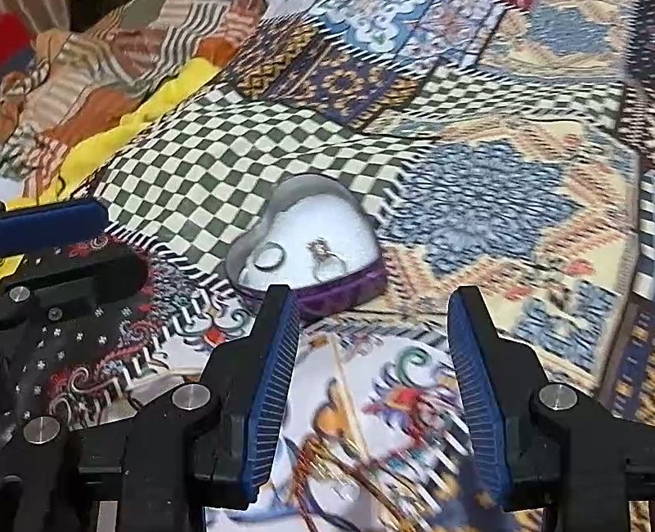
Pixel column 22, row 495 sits 5.9 centimetres from the camera.
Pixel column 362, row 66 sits 51.7 centimetres from the camera.
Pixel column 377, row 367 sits 25.4 centimetres from the camera.
